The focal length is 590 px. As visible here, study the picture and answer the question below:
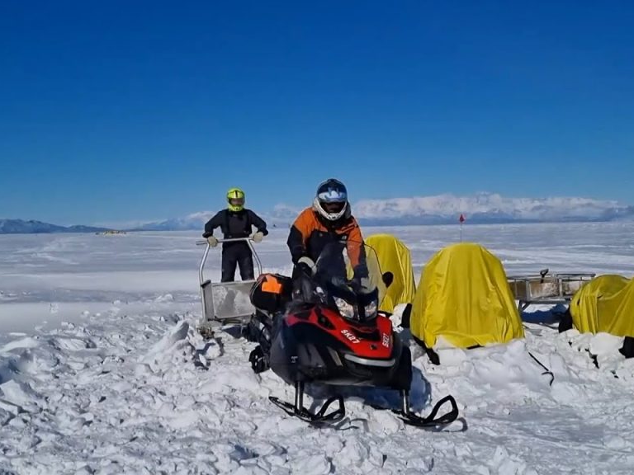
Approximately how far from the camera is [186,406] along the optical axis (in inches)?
190

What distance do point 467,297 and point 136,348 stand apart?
4149 mm

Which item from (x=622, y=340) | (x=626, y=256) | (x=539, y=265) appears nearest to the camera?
(x=622, y=340)

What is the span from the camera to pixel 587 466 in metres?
3.97

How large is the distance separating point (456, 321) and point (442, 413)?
1583 millimetres

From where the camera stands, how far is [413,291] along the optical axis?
32.2 ft

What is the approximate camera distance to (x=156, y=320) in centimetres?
947

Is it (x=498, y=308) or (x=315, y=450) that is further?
(x=498, y=308)

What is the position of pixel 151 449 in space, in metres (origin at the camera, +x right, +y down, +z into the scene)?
(-1.15, 1.47, 4.06)

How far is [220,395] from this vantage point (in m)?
5.15

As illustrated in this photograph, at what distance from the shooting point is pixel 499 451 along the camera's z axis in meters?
4.05

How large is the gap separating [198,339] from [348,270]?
2903 millimetres

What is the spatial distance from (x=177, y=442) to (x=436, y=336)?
128 inches

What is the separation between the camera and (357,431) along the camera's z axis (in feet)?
14.6

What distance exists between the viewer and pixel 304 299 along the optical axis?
17.0 ft

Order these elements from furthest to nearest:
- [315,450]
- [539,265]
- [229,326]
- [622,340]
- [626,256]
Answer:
[626,256] > [539,265] > [229,326] > [622,340] > [315,450]

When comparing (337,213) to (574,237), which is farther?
(574,237)

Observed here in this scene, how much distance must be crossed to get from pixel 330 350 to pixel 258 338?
1.90 metres

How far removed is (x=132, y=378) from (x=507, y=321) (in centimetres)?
400

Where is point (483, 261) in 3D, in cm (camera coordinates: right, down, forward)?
(188, 28, 673)

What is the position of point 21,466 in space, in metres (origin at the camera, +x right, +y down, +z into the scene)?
(-1.89, 1.47, 3.74)

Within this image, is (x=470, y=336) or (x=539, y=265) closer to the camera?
(x=470, y=336)

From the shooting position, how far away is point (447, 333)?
646cm
